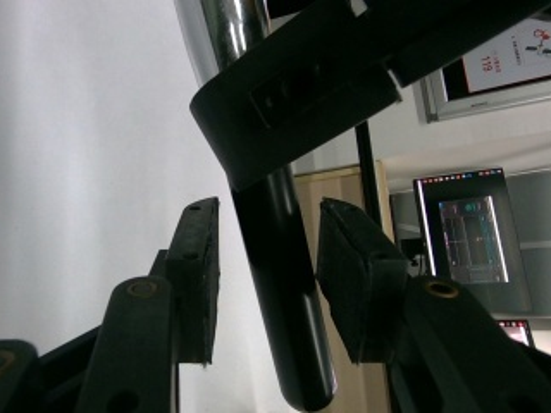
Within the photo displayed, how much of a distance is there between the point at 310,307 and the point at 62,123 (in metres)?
0.118

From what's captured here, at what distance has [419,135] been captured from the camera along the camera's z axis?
1.406m

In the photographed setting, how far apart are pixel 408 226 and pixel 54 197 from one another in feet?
6.772

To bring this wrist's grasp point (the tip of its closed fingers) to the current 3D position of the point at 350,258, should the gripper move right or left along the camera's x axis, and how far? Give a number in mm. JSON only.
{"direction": "right", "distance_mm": 18}

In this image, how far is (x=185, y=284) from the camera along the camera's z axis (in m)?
0.070

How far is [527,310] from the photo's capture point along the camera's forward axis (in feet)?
5.337

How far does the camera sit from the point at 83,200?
145mm

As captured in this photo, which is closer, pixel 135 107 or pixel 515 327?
pixel 135 107

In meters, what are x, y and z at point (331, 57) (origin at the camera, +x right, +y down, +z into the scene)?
(0.010, -0.028, 0.071)

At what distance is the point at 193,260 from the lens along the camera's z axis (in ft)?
0.231

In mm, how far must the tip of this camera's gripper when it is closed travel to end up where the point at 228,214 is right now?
182

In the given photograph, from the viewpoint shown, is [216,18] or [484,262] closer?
[216,18]

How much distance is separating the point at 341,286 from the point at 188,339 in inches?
1.37

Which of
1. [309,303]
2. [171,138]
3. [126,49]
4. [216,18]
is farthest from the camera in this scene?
[171,138]

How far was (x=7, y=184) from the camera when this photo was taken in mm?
114

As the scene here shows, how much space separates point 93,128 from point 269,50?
0.118m

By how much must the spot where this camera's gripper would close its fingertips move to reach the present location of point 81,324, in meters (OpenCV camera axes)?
(-0.071, 0.039, 0.023)

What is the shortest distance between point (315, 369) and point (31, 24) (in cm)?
15.5

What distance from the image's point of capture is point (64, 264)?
0.132m

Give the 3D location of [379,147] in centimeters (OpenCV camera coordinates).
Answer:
(38.2, -22.2, 143.8)

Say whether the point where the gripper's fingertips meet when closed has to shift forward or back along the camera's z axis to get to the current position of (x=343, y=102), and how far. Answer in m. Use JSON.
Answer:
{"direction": "back", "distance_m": 0.039}

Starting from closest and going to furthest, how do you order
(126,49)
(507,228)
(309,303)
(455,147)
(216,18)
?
1. (216,18)
2. (309,303)
3. (126,49)
4. (455,147)
5. (507,228)

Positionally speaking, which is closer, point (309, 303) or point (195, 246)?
point (195, 246)

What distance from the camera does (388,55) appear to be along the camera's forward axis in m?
0.069

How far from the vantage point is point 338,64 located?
0.072 meters

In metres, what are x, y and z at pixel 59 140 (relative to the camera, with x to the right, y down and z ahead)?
(-0.084, -0.026, 0.137)
